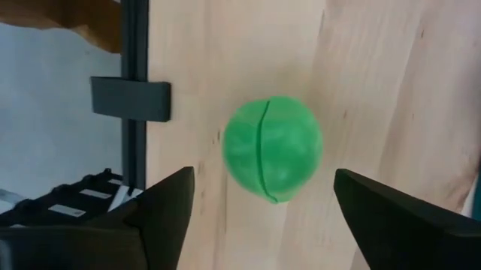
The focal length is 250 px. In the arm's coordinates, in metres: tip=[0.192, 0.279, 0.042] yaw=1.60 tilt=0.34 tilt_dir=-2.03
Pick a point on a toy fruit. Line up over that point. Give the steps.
Toy fruit: at (273, 147)
Spot straight below the gripper: (262, 178)
Gap right in the picture ≈ 0.005 m
Gap up in the picture ≈ 0.016 m
Picture right, in the arm's axes = (cos(yaw), sin(yaw)) = (cos(1.60), sin(1.60)) = (-0.029, 1.000)
Picture up, in the arm's axes = (-sin(yaw), cos(yaw)) = (-1.000, -0.029)
Move = gap right × picture right + gap up × picture up = 0.005 × (-0.029, 1.000) + 0.016 × (-1.000, -0.029) = (-0.016, 0.005) m
Target = tip + move = (0.192, 0.279) + (-0.016, 0.005) = (0.176, 0.284) m
Distance to move = √((-0.016)² + 0.005²) = 0.017 m
Lined up before moving (within 0.02 m)? 0.017 < 0.02, so yes
